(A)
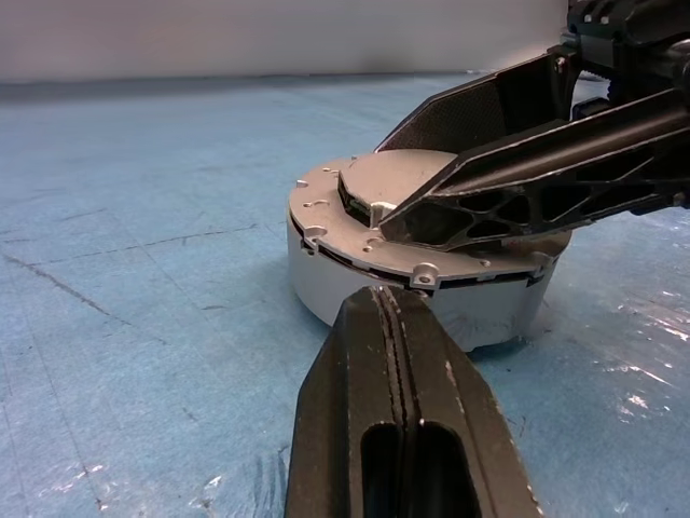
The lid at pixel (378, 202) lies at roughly 0.127 m from the camera.
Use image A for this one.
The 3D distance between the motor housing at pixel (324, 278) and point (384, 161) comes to 0.056 m.
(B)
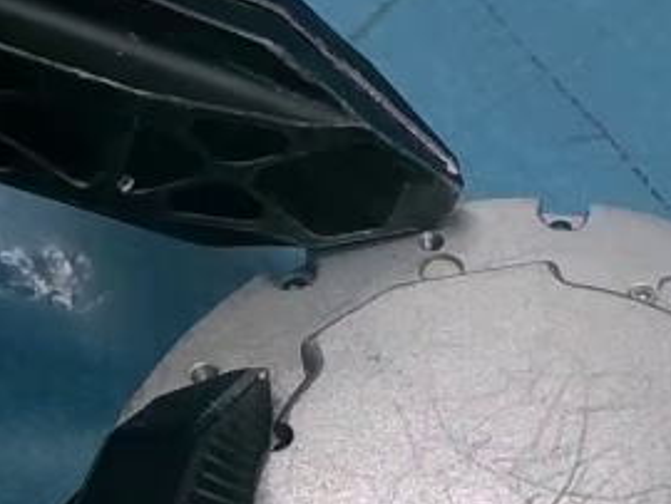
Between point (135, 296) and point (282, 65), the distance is 0.065 m.
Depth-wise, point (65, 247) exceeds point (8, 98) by 0.062 m.
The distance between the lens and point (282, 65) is 0.106 m.
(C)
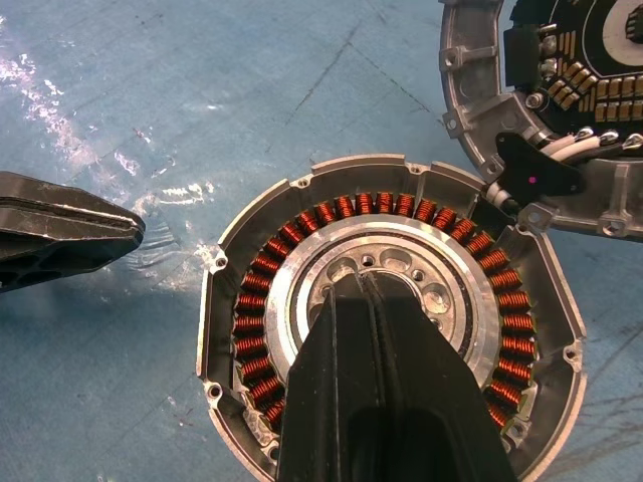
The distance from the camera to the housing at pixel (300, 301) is 0.109 m.
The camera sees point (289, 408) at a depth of 0.062 m.
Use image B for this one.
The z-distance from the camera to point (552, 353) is 0.101 m.
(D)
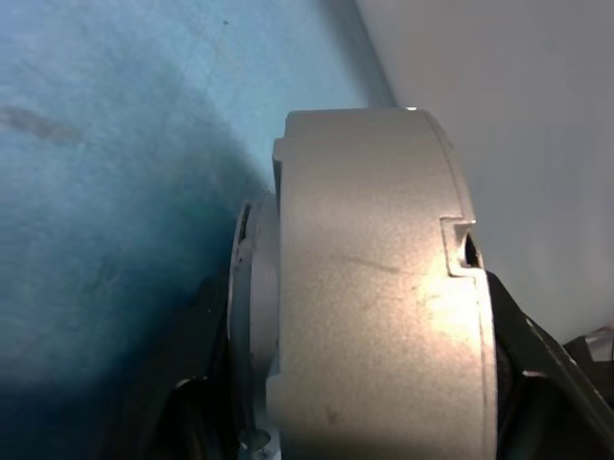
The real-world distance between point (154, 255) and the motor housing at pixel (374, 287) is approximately 0.054 m.
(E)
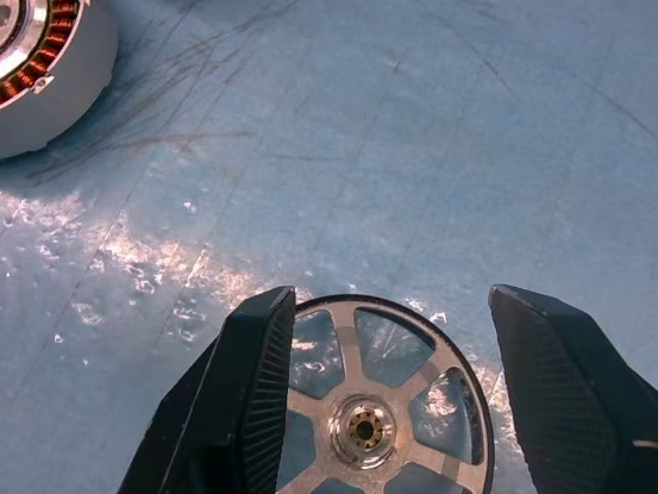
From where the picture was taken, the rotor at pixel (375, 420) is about 0.141 m away.
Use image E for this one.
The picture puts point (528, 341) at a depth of 0.085 m.
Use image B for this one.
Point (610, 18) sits 0.204 m from the camera.
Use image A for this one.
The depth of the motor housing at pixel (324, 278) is 0.127 m.
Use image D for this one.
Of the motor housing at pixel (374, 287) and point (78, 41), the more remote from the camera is point (78, 41).
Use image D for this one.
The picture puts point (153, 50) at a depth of 0.100 m.
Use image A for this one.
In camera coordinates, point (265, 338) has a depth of 0.136 m.
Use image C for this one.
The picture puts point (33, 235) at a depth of 0.107 m.
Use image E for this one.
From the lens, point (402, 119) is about 0.187 m away.
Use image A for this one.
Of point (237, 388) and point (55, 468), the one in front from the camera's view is point (55, 468).
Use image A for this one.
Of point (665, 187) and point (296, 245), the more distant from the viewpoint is point (296, 245).
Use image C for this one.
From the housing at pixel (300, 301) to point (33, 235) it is 0.074 m.
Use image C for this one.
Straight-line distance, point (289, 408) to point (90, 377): 0.102 m.
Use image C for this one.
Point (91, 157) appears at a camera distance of 0.179 m.
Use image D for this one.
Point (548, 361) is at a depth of 0.061 m.
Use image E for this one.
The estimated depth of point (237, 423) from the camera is 0.063 m.
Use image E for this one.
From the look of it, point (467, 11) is 0.200 m from the camera.
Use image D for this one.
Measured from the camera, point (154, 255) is 0.087 m away.
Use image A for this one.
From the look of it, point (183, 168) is 0.270 m from the camera.
